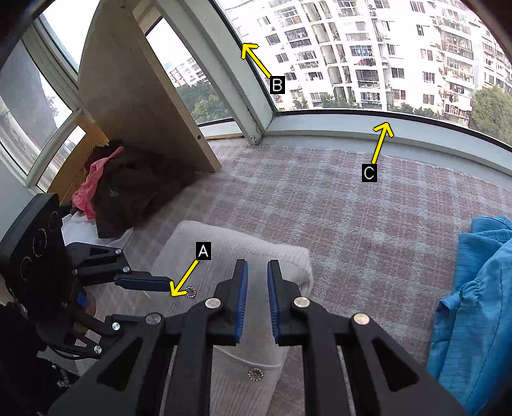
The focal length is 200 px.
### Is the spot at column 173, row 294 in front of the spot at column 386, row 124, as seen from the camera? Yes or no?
Yes

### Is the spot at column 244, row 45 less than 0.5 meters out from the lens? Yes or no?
Yes

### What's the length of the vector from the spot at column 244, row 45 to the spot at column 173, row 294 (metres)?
Roughly 0.341 meters

